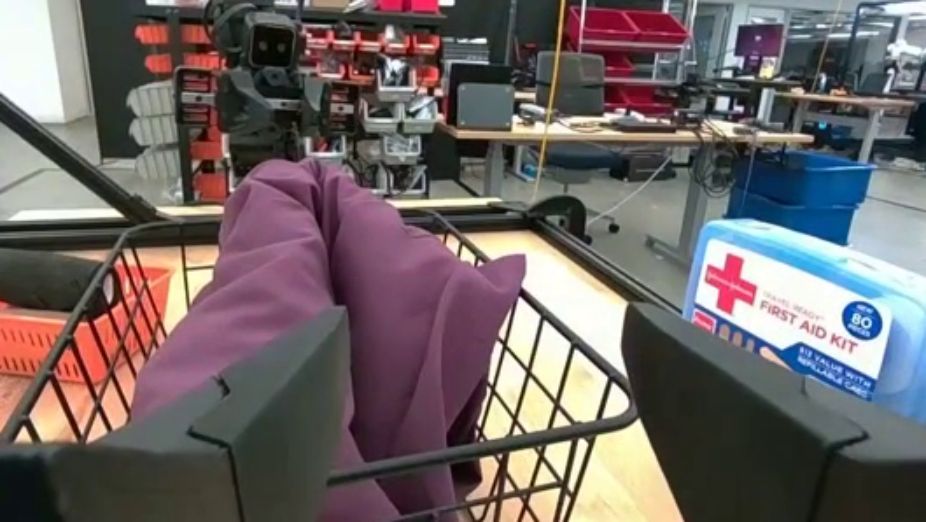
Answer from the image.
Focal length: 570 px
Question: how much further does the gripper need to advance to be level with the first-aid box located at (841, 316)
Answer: Around 0.185 m to go.

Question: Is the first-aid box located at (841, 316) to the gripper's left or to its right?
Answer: I'm going with right.

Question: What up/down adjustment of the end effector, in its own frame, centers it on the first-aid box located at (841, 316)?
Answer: You'd move 0.100 m down.

